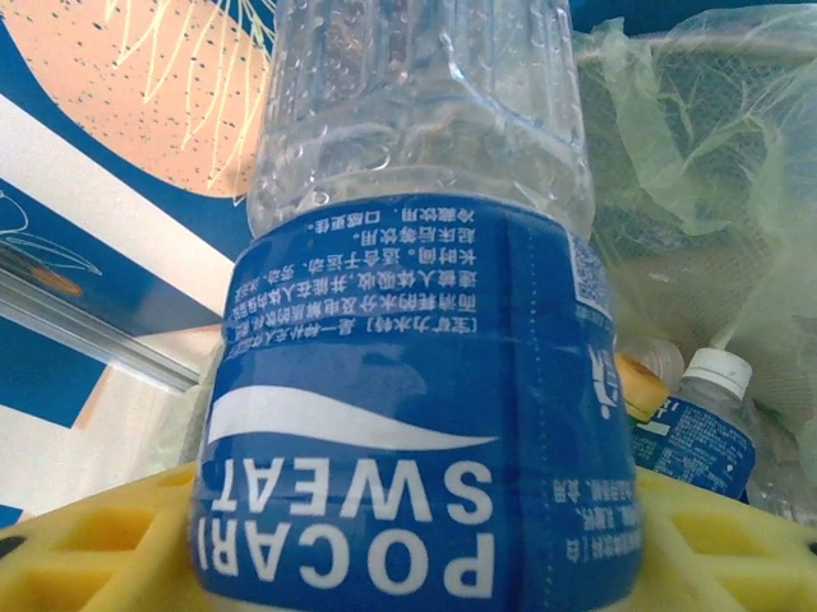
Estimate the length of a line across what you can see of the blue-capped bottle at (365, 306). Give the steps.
Real span ~ 5.6 cm
Opposite edges: (226, 306), (608, 306)
Apparent span = 608 - 226 = 382 px
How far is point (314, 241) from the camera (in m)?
0.066
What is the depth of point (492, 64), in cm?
8.4
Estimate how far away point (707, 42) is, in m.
0.153
